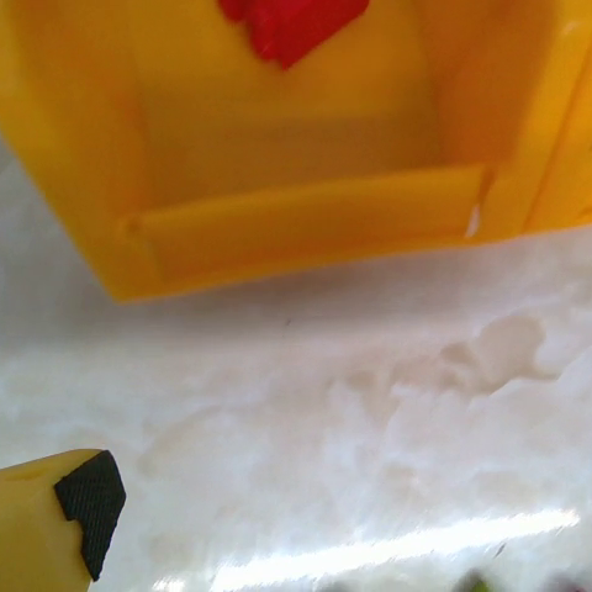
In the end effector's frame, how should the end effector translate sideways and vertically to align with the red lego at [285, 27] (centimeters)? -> The gripper should go 2.1 centimeters left and 8.2 centimeters up.
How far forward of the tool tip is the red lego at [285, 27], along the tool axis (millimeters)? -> Roughly 89 millimeters ahead of the tips.
